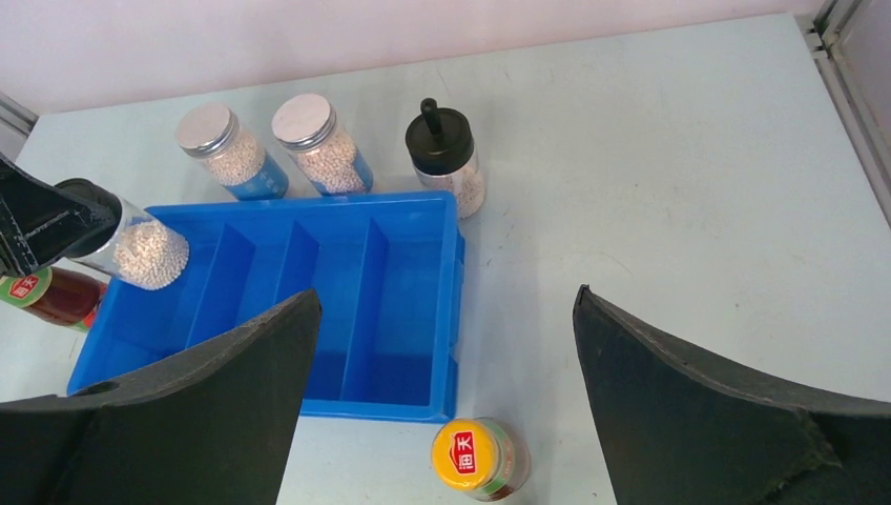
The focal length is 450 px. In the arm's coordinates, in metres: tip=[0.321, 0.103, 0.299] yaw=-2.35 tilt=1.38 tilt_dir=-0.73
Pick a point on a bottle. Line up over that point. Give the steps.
Bottle: pixel (480, 458)
Spot straight below the gripper: (516, 418)
Gap right in the image ≈ -0.005 m
Gap up in the image ≈ -0.042 m
Image right, in the arm's axes = (cos(yaw), sin(yaw)) = (cos(-2.35), sin(-2.35)) = (-0.703, -0.711)
Image up, in the arm's axes = (-sin(yaw), cos(yaw)) = (0.711, -0.703)
Move = gap right × image right + gap up × image up = -0.005 × (-0.703, -0.711) + (-0.042) × (0.711, -0.703) = (-0.026, 0.033) m
Goal = tip + move = (0.321, 0.103) + (-0.026, 0.033) = (0.295, 0.136) m
Distance to move = √((-0.026)² + 0.033²) = 0.042 m
Lined up already (within 0.02 m)? 0.042 ≥ 0.02, so no
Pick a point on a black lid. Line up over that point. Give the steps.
Black lid: pixel (437, 134)
Spot straight below the gripper: (516, 418)
Gap right in the image ≈ -0.047 m
Gap up in the image ≈ 0.229 m
Image right, in the arm's axes = (cos(yaw), sin(yaw)) = (cos(-2.35), sin(-2.35)) = (-0.703, -0.711)
Image up, in the arm's axes = (-sin(yaw), cos(yaw)) = (0.711, -0.703)
Move = gap right × image right + gap up × image up = -0.047 × (-0.703, -0.711) + 0.229 × (0.711, -0.703) = (0.196, -0.128) m
Goal = tip + move = (0.321, 0.103) + (0.196, -0.128) = (0.517, -0.025) m
Distance to move = √(0.196² + (-0.128)²) = 0.234 m
Lined up already (within 0.02 m)? 0.234 ≥ 0.02, so no
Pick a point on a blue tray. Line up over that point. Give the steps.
Blue tray: pixel (369, 247)
Spot straight below the gripper: (516, 418)
Gap right in the image ≈ -0.128 m
Gap up in the image ≈ 0.154 m
Image right, in the arm's axes = (cos(yaw), sin(yaw)) = (cos(-2.35), sin(-2.35)) = (-0.703, -0.711)
Image up, in the arm's axes = (-sin(yaw), cos(yaw)) = (0.711, -0.703)
Move = gap right × image right + gap up × image up = -0.128 × (-0.703, -0.711) + 0.154 × (0.711, -0.703) = (0.199, -0.017) m
Goal = tip + move = (0.321, 0.103) + (0.199, -0.017) = (0.520, 0.086) m
Distance to move = √(0.199² + (-0.017)²) = 0.200 m
Lined up already (within 0.02 m)? 0.200 ≥ 0.02, so no
